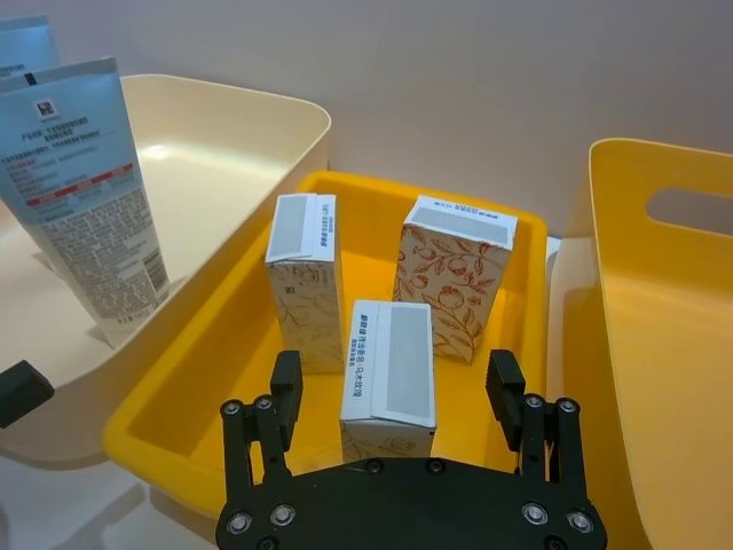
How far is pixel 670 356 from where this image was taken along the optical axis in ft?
1.063

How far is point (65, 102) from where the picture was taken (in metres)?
0.212

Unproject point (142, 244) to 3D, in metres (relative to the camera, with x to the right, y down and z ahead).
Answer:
(-0.133, -0.018, 0.264)

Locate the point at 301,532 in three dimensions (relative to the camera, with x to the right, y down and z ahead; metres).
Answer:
(-0.015, 0.060, 0.103)

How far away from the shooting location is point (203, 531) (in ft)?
0.739

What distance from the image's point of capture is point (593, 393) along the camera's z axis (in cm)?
18.1

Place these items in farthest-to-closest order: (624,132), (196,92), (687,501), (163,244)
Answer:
(196,92), (163,244), (624,132), (687,501)

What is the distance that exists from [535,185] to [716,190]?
13.1cm

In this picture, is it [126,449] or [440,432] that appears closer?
[126,449]

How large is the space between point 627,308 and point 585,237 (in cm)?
14.4

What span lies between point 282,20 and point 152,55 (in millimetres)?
162

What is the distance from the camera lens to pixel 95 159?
0.750ft

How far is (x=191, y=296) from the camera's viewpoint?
24.9 centimetres

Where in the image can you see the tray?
[427, 190]

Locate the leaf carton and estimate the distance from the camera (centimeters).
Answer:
[457, 276], 26.0 centimeters

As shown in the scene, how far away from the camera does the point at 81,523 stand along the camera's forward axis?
0.743 feet

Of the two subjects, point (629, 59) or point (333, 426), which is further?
point (629, 59)

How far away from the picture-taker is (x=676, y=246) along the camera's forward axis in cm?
34.9

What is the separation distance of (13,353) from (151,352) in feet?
0.482

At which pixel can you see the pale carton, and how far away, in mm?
(304, 281), 229 mm
